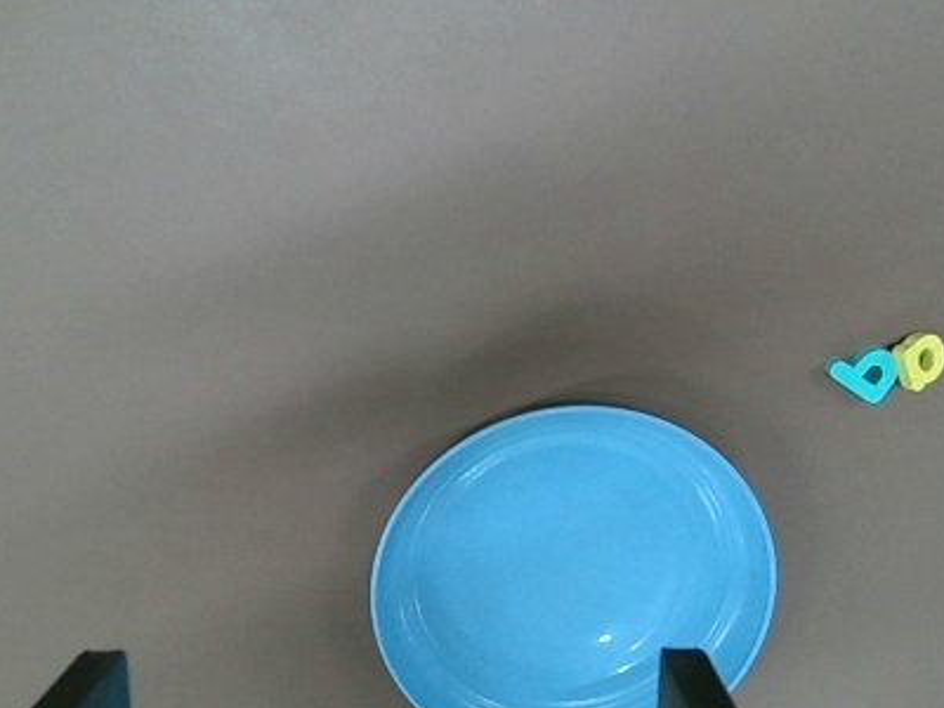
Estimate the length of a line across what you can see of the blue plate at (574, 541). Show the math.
Actual size ≈ 19.5 cm
Edge pixels: (411, 702), (728, 464)
Apparent size = √((728 − 411)² + (702 − 464)²) = 396 px
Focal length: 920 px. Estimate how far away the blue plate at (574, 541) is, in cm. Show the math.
Depth = focal length × actual size / apparent size = 920 × 19.5 / 396 = 45.3 cm
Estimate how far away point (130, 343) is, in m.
0.426
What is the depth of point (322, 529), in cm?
45.4
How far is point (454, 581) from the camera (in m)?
0.459
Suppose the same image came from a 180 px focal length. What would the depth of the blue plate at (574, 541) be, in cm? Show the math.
Depth = focal length × actual size / apparent size = 180 × 19.5 / 396 = 8.9 cm
